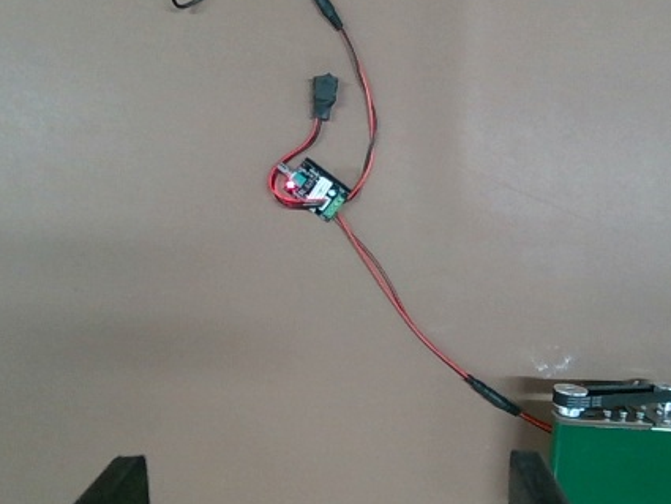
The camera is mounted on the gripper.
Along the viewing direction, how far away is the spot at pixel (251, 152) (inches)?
21.0 inches
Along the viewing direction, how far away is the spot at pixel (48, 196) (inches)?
21.1 inches
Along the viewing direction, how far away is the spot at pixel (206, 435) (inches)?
22.0 inches
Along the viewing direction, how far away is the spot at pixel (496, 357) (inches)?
21.9 inches
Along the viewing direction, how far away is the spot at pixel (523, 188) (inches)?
21.3 inches
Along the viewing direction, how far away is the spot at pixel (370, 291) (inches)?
21.6 inches
